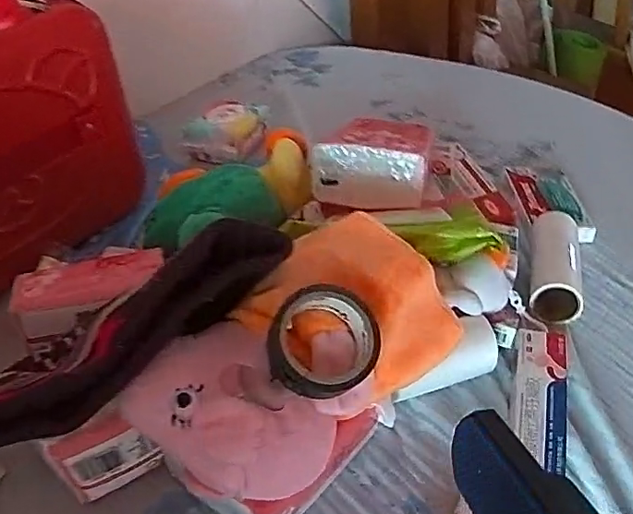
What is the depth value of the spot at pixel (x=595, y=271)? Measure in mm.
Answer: The camera is 494 mm from the spot at pixel (x=595, y=271).
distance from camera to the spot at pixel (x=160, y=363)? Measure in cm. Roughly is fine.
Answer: Its depth is about 28 cm.
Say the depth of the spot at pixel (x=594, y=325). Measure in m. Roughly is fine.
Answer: Around 0.45 m.
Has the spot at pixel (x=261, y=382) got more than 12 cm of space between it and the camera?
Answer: Yes.
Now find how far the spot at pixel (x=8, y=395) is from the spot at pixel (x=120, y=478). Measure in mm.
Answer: Straight line: 115 mm.
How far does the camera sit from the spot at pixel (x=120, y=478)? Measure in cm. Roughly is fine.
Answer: I'd estimate 33 cm.
